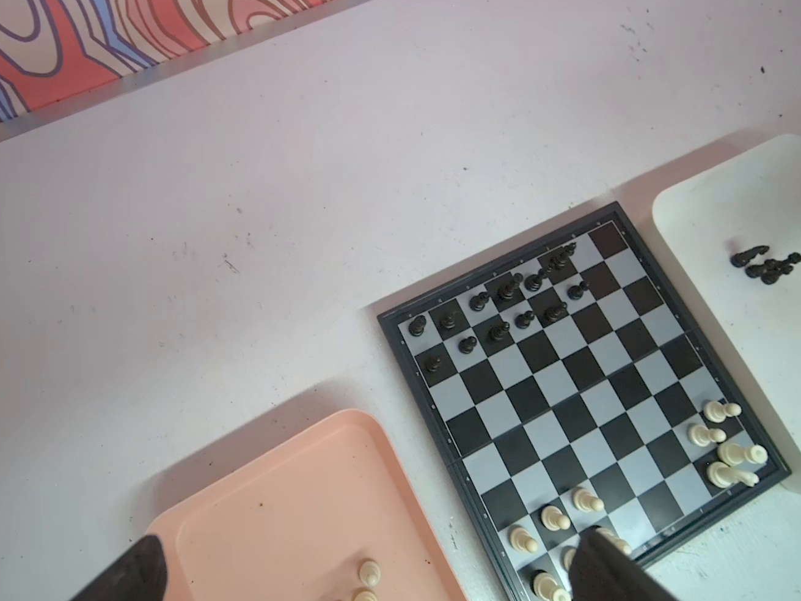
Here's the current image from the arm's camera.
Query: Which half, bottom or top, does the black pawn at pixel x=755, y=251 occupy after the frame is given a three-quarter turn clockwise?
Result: top
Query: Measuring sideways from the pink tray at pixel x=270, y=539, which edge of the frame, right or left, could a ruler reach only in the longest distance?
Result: right
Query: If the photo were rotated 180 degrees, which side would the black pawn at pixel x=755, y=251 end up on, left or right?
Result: left
